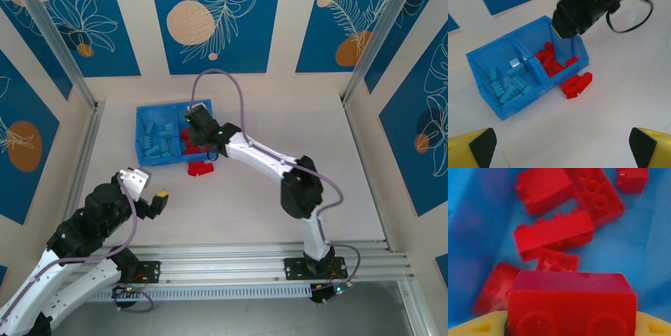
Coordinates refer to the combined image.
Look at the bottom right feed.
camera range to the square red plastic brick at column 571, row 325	3 in
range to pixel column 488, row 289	10 in
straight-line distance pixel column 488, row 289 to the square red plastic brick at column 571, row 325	8 in
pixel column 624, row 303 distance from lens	3 in
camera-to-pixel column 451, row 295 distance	8 in
